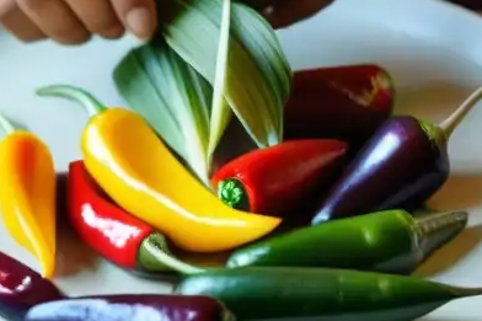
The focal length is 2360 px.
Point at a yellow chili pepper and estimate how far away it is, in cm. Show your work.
Position in the image: (156, 180)
Endpoints: (39, 89), (239, 245)
Apparent size = sqrt((239 - 39)**2 + (245 - 89)**2) = 254 px
Physical size ~ 10.5 cm
Depth = focal length * physical size / apparent size = 2360 * 10.5 / 254 = 97.6 cm
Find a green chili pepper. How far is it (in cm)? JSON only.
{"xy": [323, 300], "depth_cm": 89.1}
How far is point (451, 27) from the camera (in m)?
1.12
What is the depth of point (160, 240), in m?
0.94
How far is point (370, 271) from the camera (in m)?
0.92
